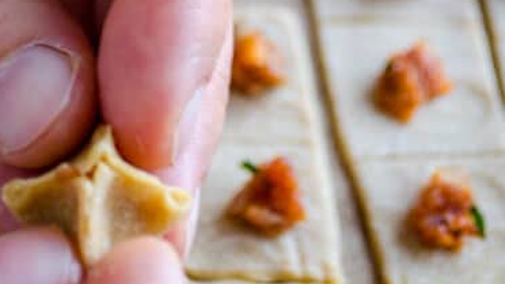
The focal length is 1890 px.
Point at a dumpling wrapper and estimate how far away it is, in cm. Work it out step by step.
Position in the image: (98, 199)
Opposite edges: (2, 194), (190, 204)
Span in pixels = √((190 − 2)² + (204 − 194)²) = 188 px
Actual span ≈ 2.6 cm
Depth = focal length × actual span / span in pixels = 1890 × 2.6 / 188 = 26.1 cm
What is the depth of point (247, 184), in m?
0.317
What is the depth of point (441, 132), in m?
0.327
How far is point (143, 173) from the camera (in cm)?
25.9
